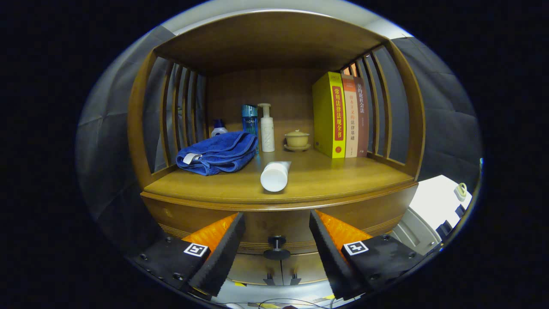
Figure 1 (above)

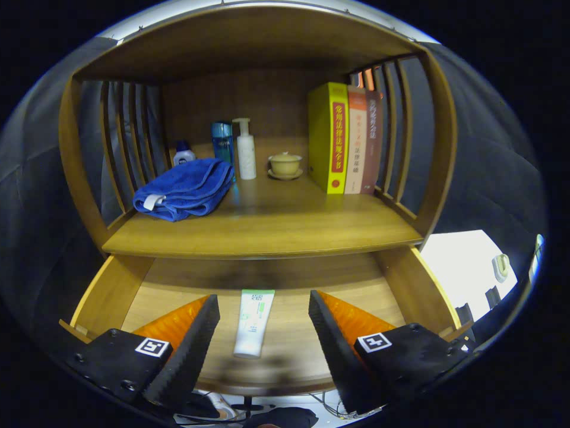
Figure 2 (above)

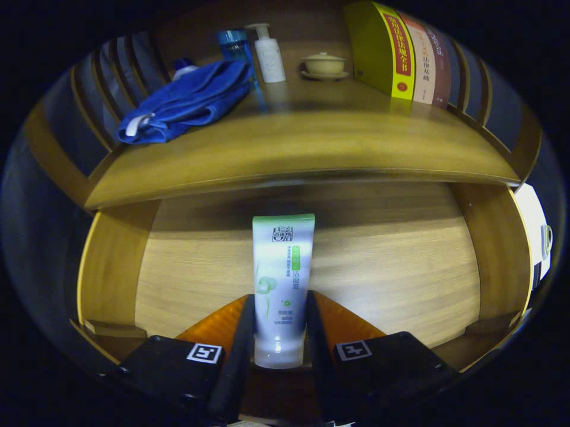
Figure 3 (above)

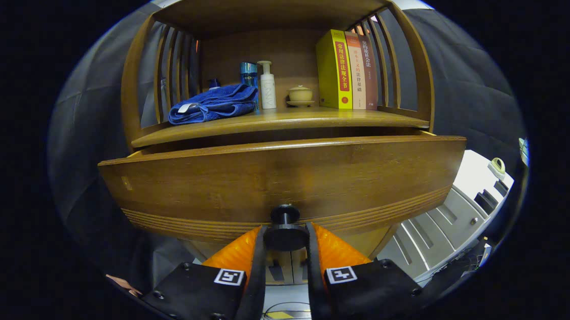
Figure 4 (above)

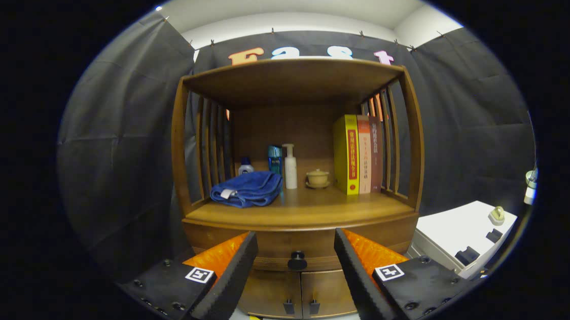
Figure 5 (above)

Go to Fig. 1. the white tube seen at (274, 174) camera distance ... 7.1 inches
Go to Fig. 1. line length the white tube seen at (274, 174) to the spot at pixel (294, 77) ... 19.3 inches
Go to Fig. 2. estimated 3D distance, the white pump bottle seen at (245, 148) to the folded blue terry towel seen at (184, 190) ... 9.1 inches
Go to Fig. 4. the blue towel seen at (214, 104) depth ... 10.8 inches
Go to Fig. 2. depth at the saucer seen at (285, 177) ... 18.8 inches
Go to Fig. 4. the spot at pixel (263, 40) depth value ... 17.5 inches
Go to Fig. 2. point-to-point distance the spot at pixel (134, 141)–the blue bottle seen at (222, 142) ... 8.6 inches
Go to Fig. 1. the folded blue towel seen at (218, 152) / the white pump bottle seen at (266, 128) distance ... 9.0 inches
